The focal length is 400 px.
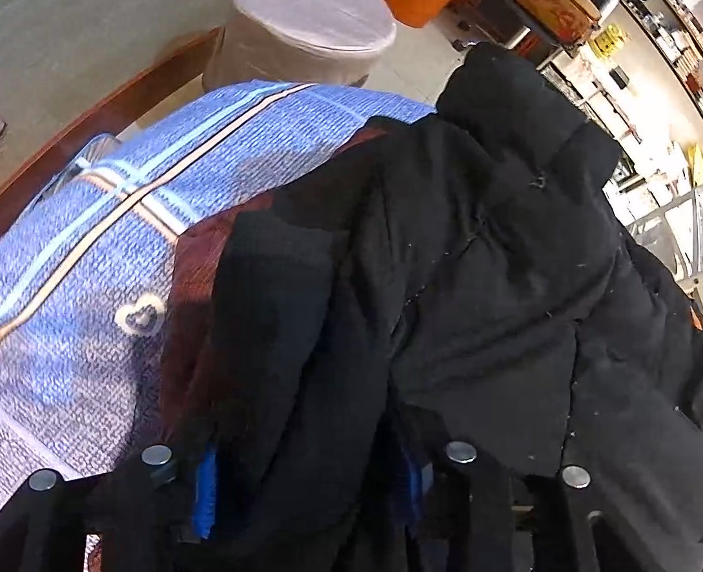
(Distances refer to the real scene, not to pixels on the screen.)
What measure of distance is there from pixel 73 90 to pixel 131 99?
0.515 feet

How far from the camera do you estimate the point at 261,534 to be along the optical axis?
85 millimetres

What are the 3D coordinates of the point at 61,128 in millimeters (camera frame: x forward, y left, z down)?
(656, 638, -352)

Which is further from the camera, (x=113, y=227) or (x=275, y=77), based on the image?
(x=275, y=77)

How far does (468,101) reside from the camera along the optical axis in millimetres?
129

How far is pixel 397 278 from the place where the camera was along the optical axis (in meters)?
0.12

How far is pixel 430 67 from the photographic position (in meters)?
1.45

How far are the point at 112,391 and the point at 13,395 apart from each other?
0.06 m

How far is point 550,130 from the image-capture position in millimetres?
126

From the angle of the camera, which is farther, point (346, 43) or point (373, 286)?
point (346, 43)

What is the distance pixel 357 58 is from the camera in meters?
0.59

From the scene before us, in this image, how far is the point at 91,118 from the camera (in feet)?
2.29

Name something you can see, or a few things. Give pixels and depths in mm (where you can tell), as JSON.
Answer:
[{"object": "blue striped cover", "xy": [37, 308], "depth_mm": 154}, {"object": "pale cover", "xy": [308, 17], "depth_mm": 564}, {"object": "black padded jacket", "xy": [489, 282]}]

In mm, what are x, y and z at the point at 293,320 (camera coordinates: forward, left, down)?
(104, 15, 9)

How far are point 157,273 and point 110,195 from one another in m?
0.05

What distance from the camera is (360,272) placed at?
0.379 feet

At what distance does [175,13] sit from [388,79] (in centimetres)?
77.3
